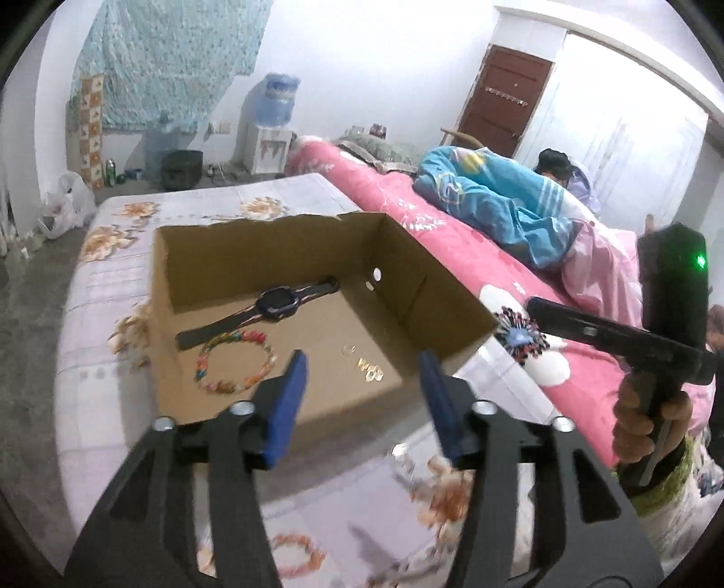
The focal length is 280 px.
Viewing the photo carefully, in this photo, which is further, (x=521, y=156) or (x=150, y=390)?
(x=521, y=156)

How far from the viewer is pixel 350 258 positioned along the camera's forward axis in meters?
0.399

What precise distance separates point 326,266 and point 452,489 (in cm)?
32.2

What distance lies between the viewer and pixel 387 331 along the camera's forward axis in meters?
0.365

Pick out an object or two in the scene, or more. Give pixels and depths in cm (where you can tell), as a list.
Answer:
- watch [273, 305]: 32.1 cm
- box [453, 290]: 30.3 cm
- bead bracelet [235, 365]
- floral sheet [113, 290]

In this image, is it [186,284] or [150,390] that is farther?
[186,284]

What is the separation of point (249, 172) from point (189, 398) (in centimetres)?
196.8

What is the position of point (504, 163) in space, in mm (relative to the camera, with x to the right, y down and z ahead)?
(459, -406, 759)

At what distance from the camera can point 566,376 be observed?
0.360 metres

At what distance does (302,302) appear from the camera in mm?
354

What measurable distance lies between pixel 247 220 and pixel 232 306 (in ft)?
0.361

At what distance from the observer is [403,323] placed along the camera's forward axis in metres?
0.379

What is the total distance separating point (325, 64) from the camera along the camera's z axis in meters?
1.590

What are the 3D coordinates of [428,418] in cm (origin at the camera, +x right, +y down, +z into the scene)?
(7.3, 14.7, 28.5)

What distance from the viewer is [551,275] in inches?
25.49

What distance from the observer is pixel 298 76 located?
1.561 meters

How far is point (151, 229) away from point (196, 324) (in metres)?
0.251
